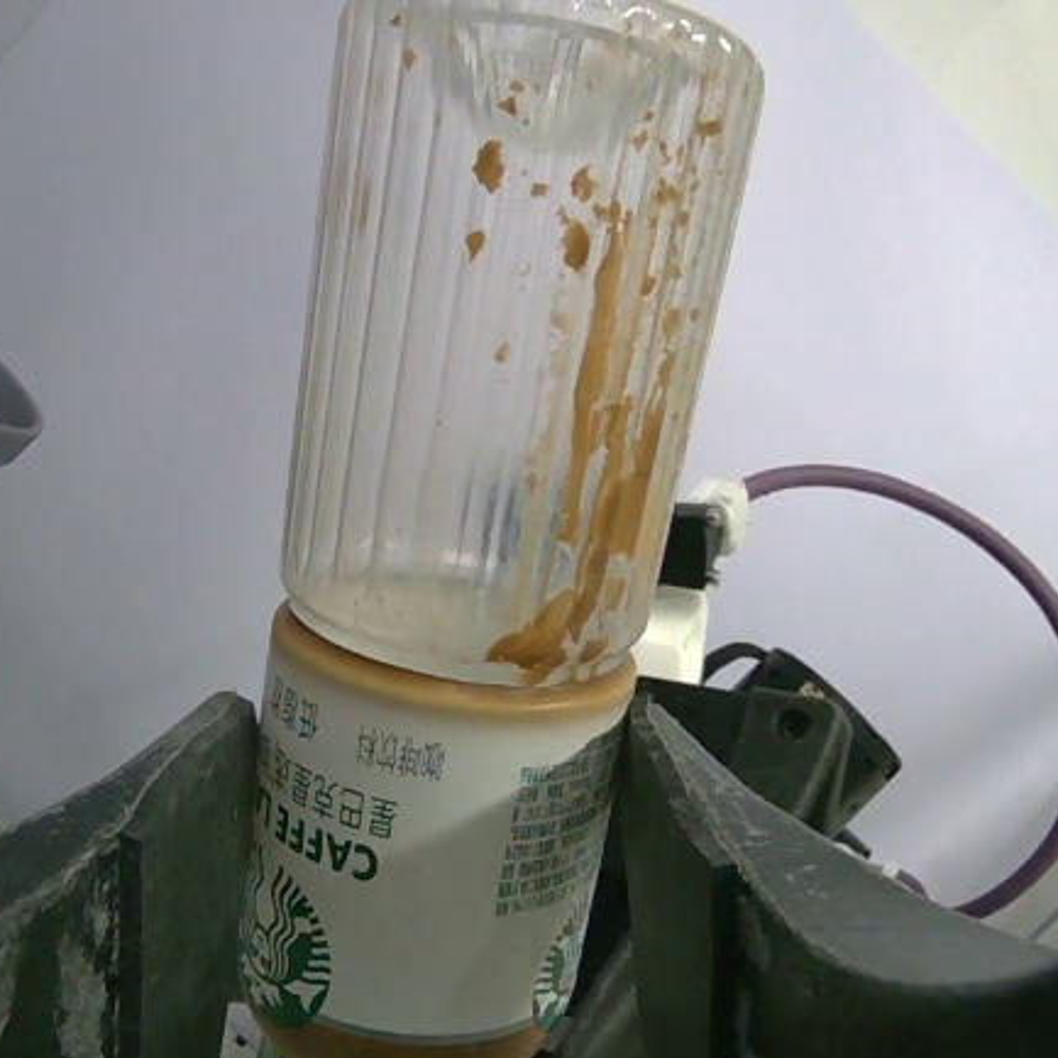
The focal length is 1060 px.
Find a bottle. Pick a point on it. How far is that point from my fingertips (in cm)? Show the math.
Where the fingertips would meet: at (445, 717), depth ≈ 14.9 cm
Bottle: at (546, 120), depth ≈ 10.8 cm
Forward = object depth - fingertip depth = 10.8 - 14.9 = -4.1 cm
Right of the fingertips ≈ 1.2 cm
Down from the fingertips ≈ -6.6 cm
Distance = √(forward² + right² + down²) = √((-4.1)² + 1.2² + (-6.6)²) = 7.9 cm
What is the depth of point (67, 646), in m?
0.809
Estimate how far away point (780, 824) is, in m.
0.099
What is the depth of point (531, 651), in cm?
12.4
